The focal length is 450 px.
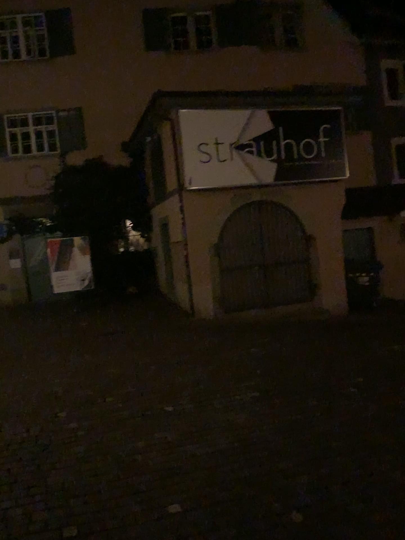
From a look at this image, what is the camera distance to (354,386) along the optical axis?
16.1 ft

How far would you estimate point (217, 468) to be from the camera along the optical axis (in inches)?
125

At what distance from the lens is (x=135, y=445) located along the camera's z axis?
11.8 feet

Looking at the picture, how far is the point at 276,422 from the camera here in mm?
3980

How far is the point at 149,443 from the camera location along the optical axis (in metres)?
3.62

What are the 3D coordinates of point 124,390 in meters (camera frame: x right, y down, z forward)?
(-0.85, 1.39, 4.94)

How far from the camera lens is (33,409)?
4.42m

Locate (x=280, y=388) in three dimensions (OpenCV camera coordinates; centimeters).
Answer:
(86, 136, 489)

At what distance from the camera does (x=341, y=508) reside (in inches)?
104

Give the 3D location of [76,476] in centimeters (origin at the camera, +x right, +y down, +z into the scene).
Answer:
(-87, 148, 311)

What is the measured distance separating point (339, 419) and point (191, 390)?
1.61 meters

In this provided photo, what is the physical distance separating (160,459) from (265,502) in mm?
913

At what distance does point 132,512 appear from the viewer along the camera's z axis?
8.77 ft

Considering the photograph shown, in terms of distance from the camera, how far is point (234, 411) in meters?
4.26
